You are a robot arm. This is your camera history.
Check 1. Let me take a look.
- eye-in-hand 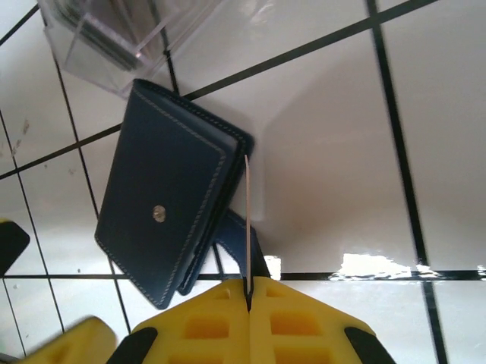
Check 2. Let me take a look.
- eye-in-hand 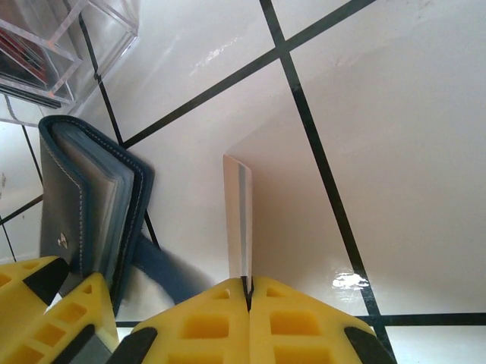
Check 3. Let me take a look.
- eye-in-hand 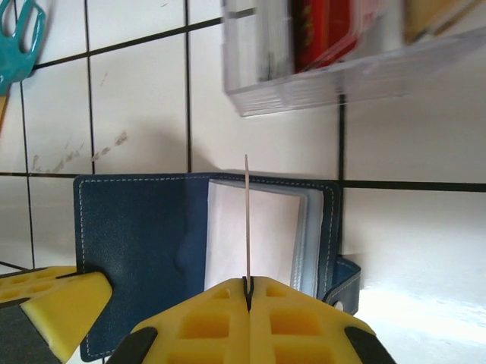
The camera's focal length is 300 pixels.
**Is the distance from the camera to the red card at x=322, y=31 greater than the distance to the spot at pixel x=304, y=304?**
yes

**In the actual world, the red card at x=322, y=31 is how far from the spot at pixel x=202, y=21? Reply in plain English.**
Just about 10.8 centimeters.

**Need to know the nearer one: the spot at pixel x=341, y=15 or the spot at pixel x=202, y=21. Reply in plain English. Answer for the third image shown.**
The spot at pixel x=341, y=15 is closer.

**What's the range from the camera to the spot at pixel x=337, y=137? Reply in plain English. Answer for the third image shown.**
About 16.0 centimeters.

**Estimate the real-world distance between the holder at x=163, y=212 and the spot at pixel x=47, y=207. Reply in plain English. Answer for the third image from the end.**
Straight line: 15.5 centimeters.

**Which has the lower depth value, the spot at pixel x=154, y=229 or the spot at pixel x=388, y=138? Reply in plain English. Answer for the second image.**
The spot at pixel x=388, y=138 is nearer.

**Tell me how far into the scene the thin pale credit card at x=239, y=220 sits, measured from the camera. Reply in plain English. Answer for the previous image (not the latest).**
Roughly 12.5 centimeters from the viewpoint.

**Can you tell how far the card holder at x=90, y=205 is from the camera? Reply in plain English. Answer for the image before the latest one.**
14.1 centimeters, roughly.

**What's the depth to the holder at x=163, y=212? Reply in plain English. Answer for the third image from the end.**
The camera is 15.6 centimeters from the holder at x=163, y=212.

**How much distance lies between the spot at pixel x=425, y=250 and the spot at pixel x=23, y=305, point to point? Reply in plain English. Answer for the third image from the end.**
Close to 37.2 centimeters.

